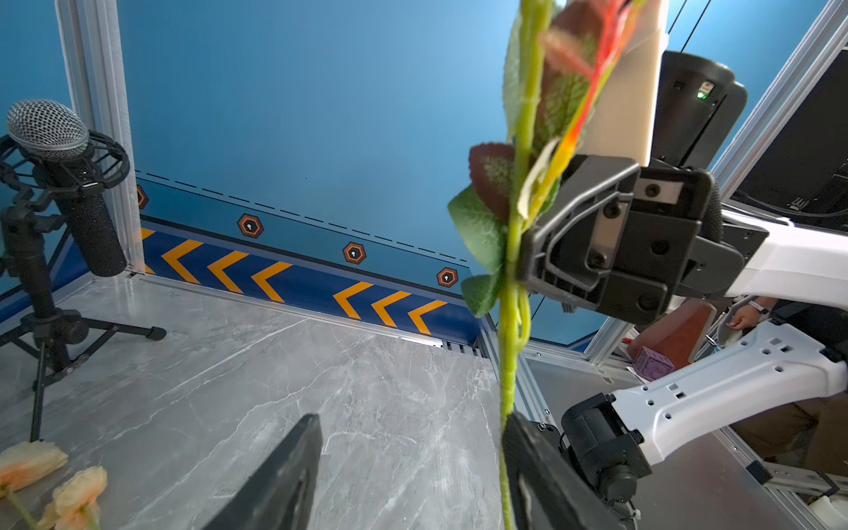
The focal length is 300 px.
Euclidean distance, fingertips → the microphone?
42.2 centimetres
